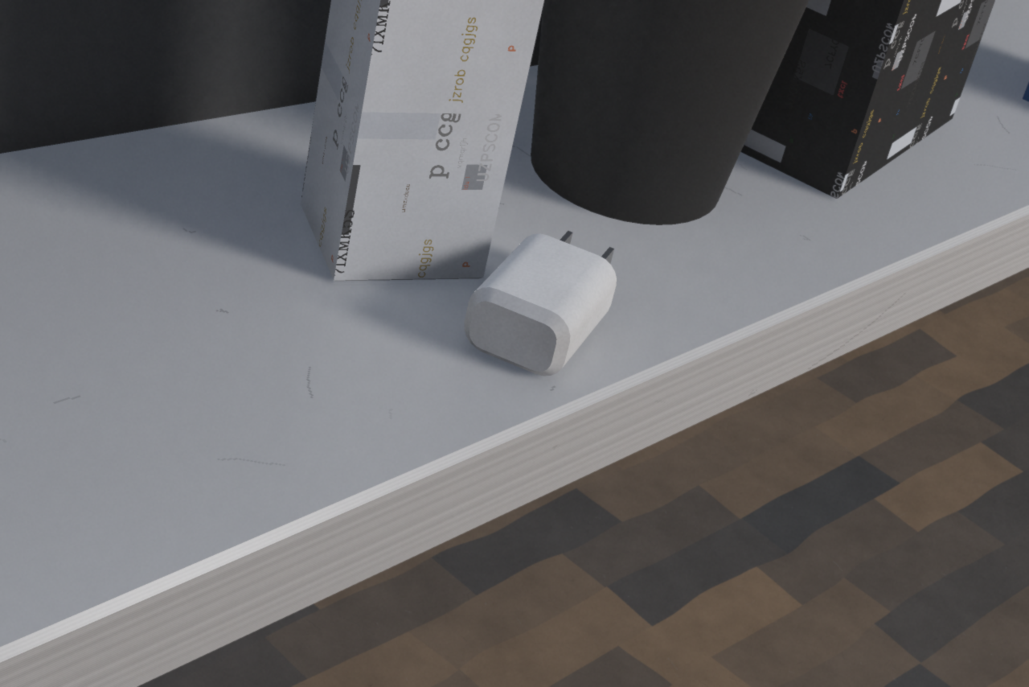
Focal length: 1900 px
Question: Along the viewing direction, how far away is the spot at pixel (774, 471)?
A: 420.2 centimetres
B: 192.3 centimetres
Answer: B

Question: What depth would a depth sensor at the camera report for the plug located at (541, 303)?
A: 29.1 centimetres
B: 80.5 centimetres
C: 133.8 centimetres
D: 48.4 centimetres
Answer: D

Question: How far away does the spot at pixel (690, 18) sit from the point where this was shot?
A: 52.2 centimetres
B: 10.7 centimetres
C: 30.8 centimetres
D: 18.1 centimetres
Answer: A

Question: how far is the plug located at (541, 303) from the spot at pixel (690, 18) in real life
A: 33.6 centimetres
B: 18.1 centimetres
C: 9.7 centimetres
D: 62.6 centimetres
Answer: C

